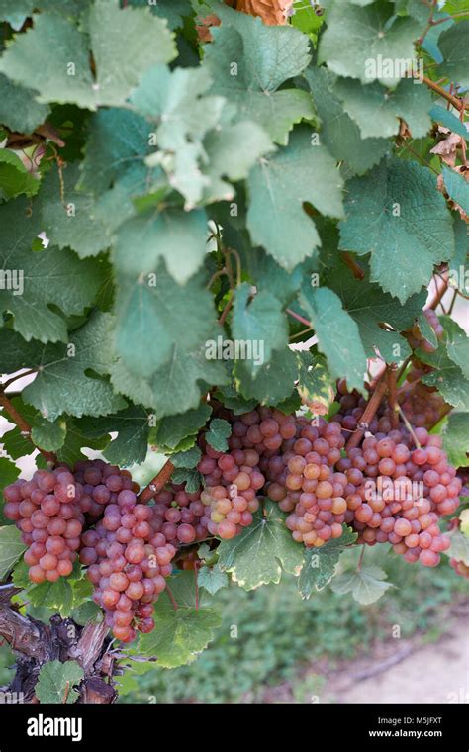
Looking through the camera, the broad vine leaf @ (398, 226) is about 122.7cm away.
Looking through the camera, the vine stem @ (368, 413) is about 135.9cm away.
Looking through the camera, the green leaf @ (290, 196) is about 109.3cm away.
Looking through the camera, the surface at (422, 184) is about 123.6cm away.
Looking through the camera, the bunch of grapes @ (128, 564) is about 122.5cm away.
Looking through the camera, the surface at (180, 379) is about 112.8cm away.
